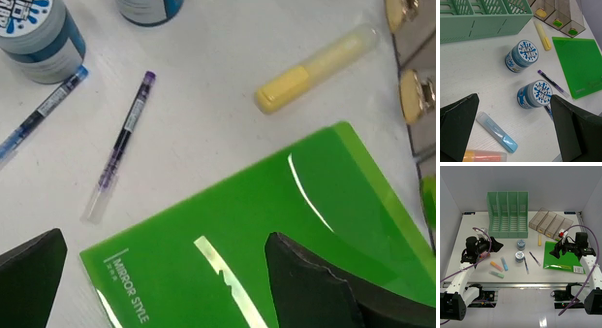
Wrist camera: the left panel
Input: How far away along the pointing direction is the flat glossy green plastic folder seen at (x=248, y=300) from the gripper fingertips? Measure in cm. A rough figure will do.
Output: 4 cm
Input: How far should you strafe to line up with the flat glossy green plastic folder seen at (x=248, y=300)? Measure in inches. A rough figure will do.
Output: right by 2 in
